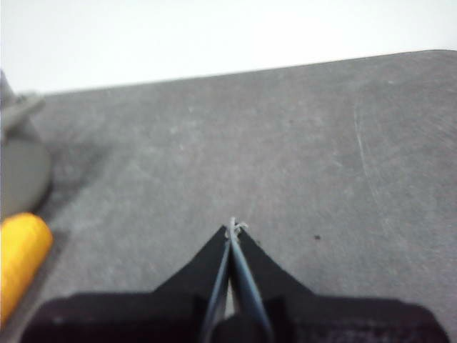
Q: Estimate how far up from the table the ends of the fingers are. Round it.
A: 12 centimeters
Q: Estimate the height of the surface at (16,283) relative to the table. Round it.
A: 2 centimeters
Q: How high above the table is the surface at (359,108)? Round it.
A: 0 centimeters
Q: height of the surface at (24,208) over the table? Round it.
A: 3 centimeters
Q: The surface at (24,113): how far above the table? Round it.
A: 12 centimeters
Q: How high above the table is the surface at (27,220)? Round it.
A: 4 centimeters
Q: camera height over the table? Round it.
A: 21 centimeters
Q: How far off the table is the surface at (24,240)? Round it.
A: 3 centimeters
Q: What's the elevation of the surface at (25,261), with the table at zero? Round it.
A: 2 centimeters
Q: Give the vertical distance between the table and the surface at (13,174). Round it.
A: 6 centimeters
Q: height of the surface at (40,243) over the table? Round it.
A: 2 centimeters
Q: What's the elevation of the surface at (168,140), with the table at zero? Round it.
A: 0 centimeters
